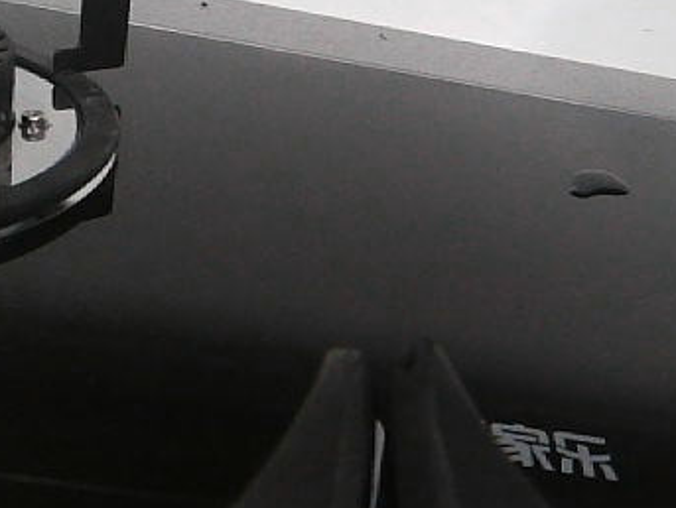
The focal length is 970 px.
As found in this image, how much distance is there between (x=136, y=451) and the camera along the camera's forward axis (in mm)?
222

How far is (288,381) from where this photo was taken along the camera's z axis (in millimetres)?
252

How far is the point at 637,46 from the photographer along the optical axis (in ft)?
1.83

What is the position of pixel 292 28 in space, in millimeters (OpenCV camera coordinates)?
(-25, -122, 518)

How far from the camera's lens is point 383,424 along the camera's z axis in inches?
4.24

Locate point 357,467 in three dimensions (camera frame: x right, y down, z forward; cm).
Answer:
(0.2, 1.9, 8.8)

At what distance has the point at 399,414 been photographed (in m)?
0.10

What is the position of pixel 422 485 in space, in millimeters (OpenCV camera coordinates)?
(7, 20, 87)

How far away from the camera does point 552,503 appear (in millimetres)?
227

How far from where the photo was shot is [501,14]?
55.1 centimetres

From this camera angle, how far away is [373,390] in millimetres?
101

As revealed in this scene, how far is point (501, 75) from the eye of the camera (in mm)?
512
